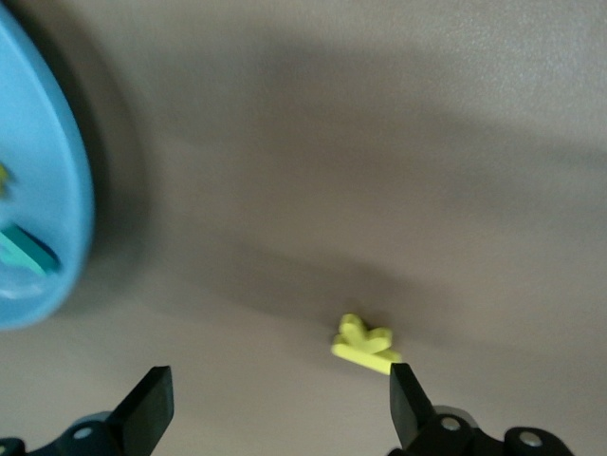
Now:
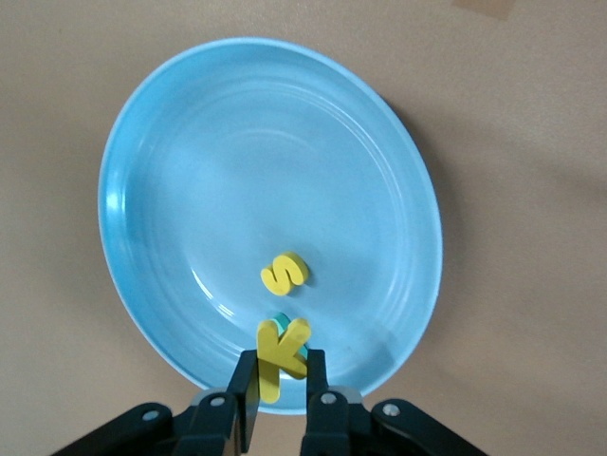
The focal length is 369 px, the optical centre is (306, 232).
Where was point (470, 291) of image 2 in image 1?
[142, 140]
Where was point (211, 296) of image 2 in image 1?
out of view
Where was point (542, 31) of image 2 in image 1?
out of view
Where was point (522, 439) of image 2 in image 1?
[254, 276]
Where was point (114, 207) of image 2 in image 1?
out of view
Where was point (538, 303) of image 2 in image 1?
[197, 129]
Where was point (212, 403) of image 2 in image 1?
on the gripper
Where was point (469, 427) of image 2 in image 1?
[212, 282]
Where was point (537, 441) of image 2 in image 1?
[265, 273]
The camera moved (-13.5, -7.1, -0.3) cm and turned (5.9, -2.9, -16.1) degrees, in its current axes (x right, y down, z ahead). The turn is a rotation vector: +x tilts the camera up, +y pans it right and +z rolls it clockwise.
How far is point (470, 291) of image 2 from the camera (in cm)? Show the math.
In image 1: (142, 140)
Lens distortion: small
Corrected for the turn = (142, 140) rotated by (-5.9, 2.9, 16.1) degrees = (193, 143)
Parallax in x = 193 - 470 = -277 px
Pixels from centre = 193 - 306 = -113 px
Depth = (focal length * move right - pixels from centre * move ahead) / parallax = (369 * (-13.5) - (-113) * (-0.3)) / (-277) = (-4981.5 - 33.9) / (-277) = -5015.4 / (-277) = 18.1 cm
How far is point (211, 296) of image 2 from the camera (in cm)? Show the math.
In image 1: out of view, so can't triangulate
Depth ≈ 23.2 cm
